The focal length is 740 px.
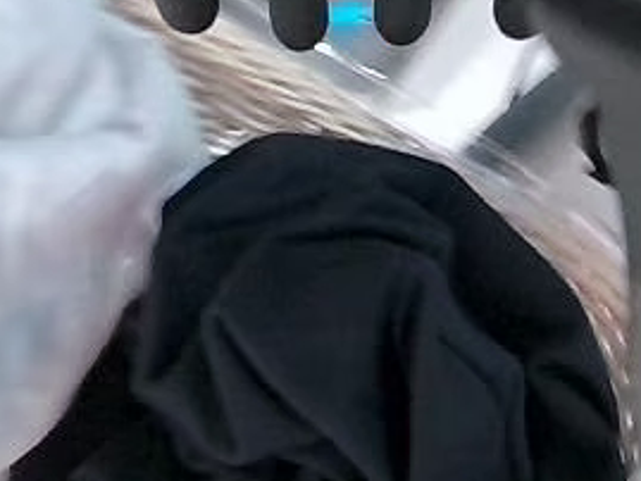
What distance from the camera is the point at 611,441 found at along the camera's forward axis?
19.6cm

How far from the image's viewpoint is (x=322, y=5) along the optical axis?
6.99 inches

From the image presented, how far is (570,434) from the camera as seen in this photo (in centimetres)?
19.5

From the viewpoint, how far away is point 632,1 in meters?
0.058
